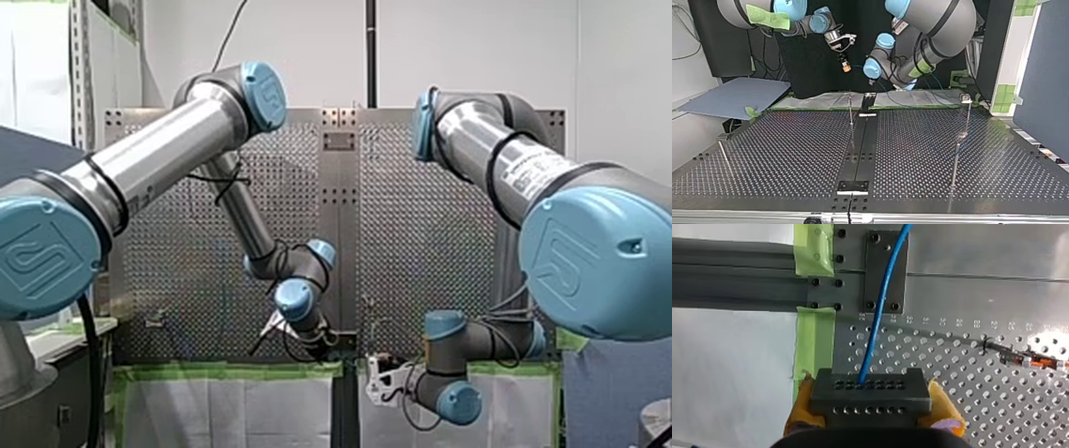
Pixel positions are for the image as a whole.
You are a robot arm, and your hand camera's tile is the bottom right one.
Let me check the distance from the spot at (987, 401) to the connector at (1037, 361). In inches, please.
6.6 in

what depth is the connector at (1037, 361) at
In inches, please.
10.1 in

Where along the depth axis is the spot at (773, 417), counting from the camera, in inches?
17.5 in

